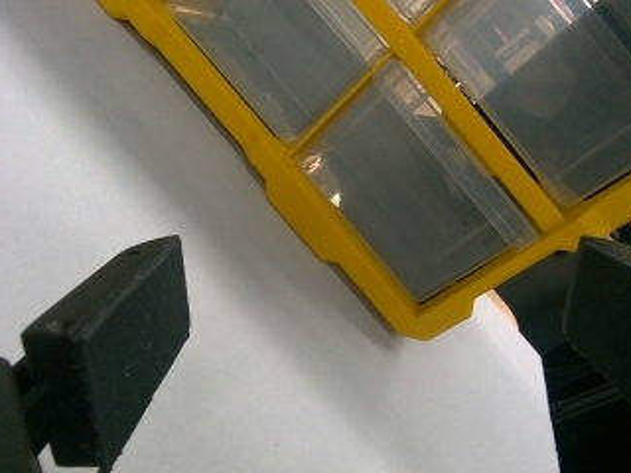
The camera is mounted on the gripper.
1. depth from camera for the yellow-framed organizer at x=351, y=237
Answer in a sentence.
The camera is 24.9 cm from the yellow-framed organizer at x=351, y=237.
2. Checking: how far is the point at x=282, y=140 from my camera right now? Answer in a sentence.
It's about 25.5 cm away.
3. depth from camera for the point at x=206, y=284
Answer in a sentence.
It's about 18.9 cm away.
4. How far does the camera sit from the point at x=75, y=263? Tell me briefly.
15.4 cm.
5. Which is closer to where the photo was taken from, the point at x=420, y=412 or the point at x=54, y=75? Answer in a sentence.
The point at x=54, y=75 sits closer.
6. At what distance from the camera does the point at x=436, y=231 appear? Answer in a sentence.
The camera is 23.5 cm from the point at x=436, y=231.
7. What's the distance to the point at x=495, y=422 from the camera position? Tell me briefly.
Estimated at 29.9 cm.
